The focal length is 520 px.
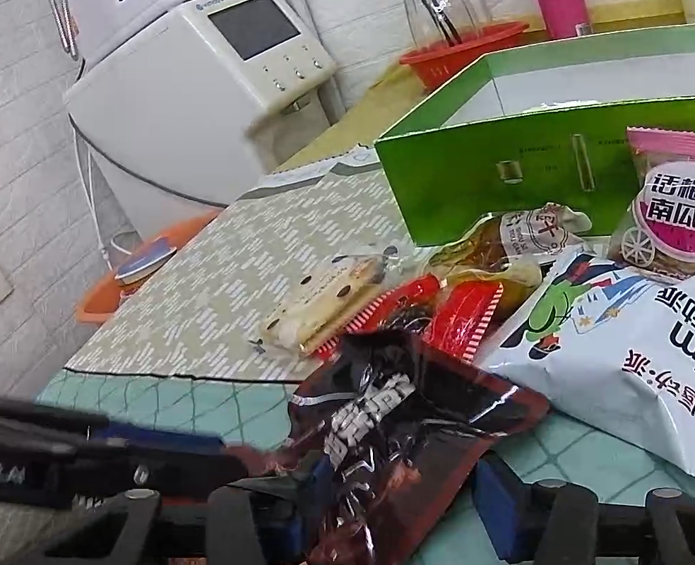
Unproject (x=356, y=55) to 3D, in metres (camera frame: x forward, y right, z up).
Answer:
(0.859, 0.008, 0.396)

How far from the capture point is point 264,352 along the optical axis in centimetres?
28.3

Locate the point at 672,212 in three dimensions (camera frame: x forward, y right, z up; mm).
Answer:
(166, 118, 29)

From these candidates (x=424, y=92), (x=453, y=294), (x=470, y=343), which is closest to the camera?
(x=470, y=343)

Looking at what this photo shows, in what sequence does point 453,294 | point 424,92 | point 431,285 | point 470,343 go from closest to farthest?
point 470,343 < point 453,294 < point 431,285 < point 424,92

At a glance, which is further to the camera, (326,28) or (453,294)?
(326,28)

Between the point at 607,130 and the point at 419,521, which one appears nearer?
the point at 419,521

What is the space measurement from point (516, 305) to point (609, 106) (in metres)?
0.100

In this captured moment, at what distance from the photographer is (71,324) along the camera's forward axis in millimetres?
983

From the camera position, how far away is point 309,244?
14.96 inches

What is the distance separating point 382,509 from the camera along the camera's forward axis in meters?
0.143

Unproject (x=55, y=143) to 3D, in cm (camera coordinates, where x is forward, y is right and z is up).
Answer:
(96.6, -62.0, 30.3)

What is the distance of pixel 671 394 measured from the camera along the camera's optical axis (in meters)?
0.128

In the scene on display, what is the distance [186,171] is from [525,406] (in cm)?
81.1

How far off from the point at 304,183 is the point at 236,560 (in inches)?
19.48

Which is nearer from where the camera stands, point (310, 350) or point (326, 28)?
point (310, 350)

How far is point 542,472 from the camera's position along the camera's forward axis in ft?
0.497

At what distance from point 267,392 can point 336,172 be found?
30.0 cm

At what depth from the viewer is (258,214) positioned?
51.2 cm

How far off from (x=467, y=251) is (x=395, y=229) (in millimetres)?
95

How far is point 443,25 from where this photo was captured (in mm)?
640

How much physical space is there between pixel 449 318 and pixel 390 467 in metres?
0.079

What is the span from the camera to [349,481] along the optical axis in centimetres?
14.6
